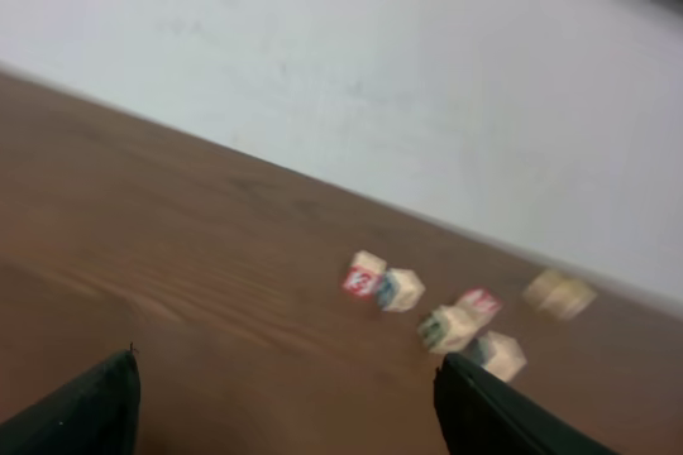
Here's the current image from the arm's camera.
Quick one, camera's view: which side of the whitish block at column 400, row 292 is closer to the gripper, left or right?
left
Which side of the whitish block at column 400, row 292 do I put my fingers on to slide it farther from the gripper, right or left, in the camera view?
left
